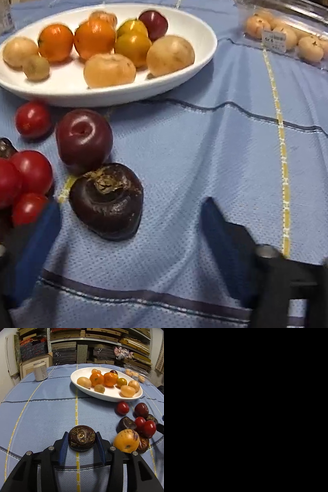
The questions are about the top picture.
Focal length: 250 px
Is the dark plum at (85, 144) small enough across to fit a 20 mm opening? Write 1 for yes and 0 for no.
0
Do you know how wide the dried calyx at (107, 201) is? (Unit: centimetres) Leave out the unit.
4.0
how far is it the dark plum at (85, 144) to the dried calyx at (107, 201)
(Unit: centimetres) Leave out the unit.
3.9
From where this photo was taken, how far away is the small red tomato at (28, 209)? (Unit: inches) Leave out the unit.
5.0
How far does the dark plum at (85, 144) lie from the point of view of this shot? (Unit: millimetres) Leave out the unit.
151
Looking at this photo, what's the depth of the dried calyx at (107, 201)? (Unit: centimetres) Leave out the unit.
13.3
